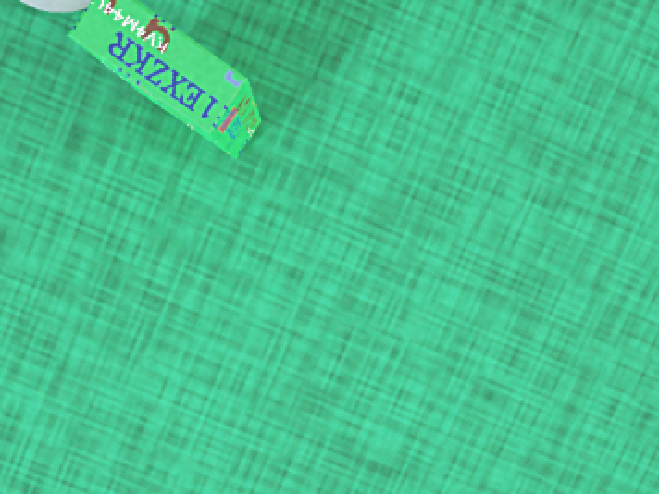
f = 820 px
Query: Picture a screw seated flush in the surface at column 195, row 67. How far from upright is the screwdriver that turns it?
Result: Approximately 0 degrees
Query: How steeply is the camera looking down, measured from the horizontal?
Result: Approximately 86 degrees
